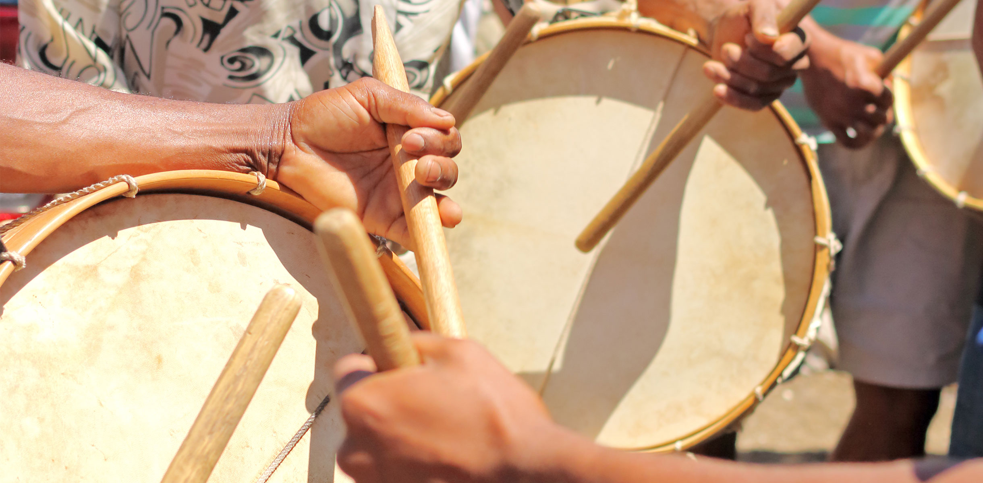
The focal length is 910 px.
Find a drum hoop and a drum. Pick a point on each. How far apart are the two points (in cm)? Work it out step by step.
Drum hoop: at (816, 202), depth ≈ 80.5 cm
Drum: at (659, 264), depth ≈ 85.0 cm
Offset across the image ≈ 14.2 cm
Depth offset = 85.0 - 80.5 = 4.5 cm
Total distance = sqrt(offset across the image^2 + depth offset^2) = sqrt(14.2^2 + 4.5^2) = 14.9 cm
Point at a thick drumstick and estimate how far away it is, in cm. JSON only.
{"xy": [419, 200], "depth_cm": 59.2}
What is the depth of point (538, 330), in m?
0.861
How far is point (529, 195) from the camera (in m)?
0.853
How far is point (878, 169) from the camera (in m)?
0.951
